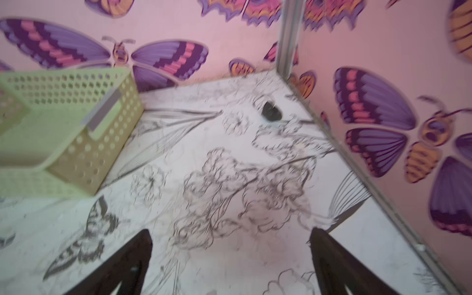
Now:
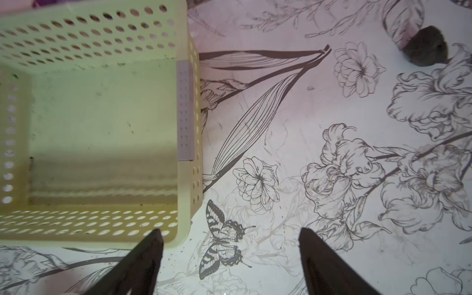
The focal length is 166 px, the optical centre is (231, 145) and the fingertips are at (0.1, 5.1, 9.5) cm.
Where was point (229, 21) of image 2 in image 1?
[170, 97]
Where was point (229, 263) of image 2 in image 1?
[86, 259]
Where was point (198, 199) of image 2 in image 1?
[90, 183]
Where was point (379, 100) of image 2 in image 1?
[247, 137]
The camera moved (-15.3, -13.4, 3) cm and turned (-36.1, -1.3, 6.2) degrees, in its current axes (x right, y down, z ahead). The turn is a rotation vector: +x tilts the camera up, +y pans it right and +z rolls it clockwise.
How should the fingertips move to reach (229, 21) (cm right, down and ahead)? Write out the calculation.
Same point in image 1: (170, 97)
Lens distortion: small
Corrected for the turn = (170, 97) rotated by (36.1, 1.3, -6.2) degrees = (128, -53)
Parallax in x = 128 - 229 = -101 px
Pixels from centre = 128 - 231 = -103 px
Depth = (focal length · move right - pixels from centre · move ahead) / parallax = (166 · (-15.3) - (-103) · 3) / (-101) = (-2539.8 - (-309)) / (-101) = -2230.8 / (-101) = 22.1 cm
Right of the camera ≈ -0.2 cm
Down from the camera ≈ -15.4 cm
Offset = (right, down, depth) - fingertips = (-0.2, -15.4, 22.1) - (0.1, 5.1, 9.5) = (-0.3, -20.5, 12.6) cm
Between the fingers? no
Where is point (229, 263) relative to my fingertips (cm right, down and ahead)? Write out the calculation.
Same point in image 1: (86, 259)
Lens distortion: small
Corrected for the turn = (86, 259) rotated by (36.1, 1.3, -6.2) degrees = (125, 151)
Parallax in y = 151 - 263 = -112 px
Pixels from centre = 151 - 145 = 6 px
Depth = (focal length · move down - pixels from centre · move ahead) / parallax = (166 · (-13.4) - 6 · 3) / (-112) = (-2224.4 - 18) / (-112) = -2242.4 / (-112) = 20.0 cm
Right of the camera ≈ -0.2 cm
Down from the camera ≈ 13.3 cm
Offset = (right, down, depth) - fingertips = (-0.2, 13.3, 20.0) - (0.1, 5.1, 9.5) = (-0.3, 8.2, 10.5) cm
Between the fingers? no
